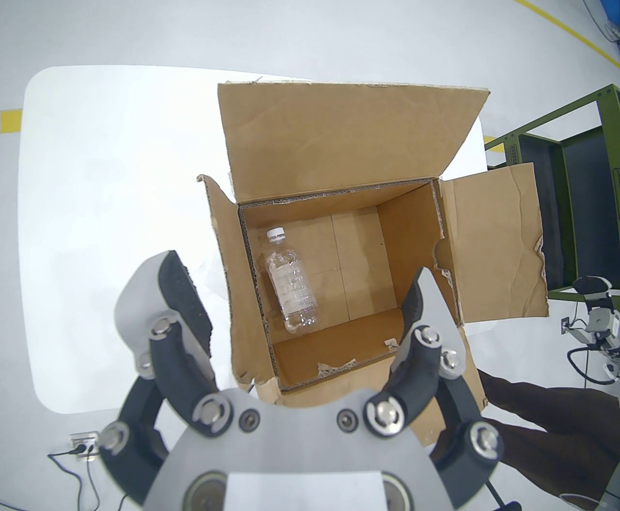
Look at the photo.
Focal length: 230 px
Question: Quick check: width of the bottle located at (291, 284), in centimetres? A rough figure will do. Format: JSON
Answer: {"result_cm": 6}

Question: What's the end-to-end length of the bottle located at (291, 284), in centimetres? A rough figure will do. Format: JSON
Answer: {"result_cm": 18}

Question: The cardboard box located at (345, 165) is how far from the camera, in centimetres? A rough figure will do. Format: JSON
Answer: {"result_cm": 28}

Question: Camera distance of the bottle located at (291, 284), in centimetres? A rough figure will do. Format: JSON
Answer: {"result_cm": 40}

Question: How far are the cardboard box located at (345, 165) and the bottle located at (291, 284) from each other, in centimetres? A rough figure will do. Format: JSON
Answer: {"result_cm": 21}

